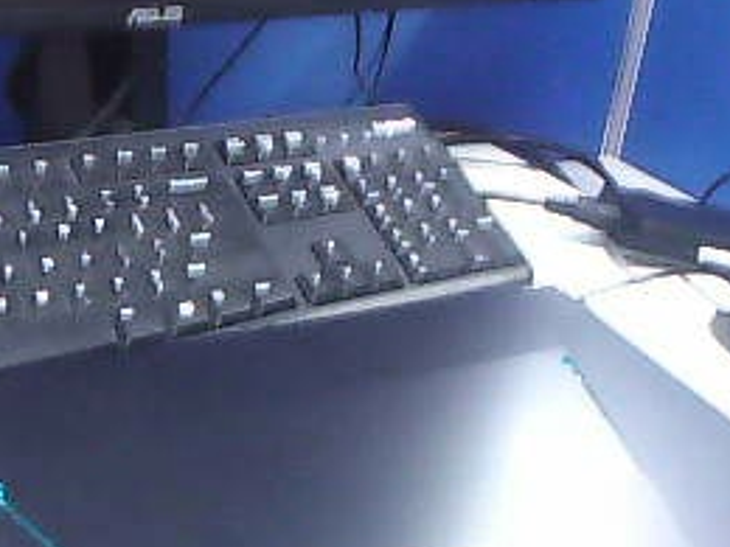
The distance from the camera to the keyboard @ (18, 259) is 592 millimeters.
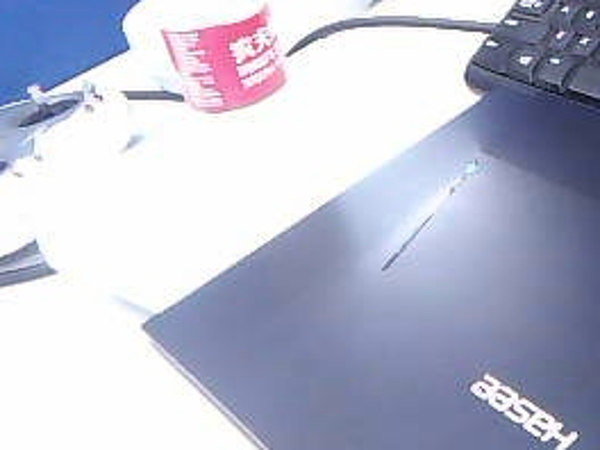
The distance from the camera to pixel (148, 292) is 548 millimeters.
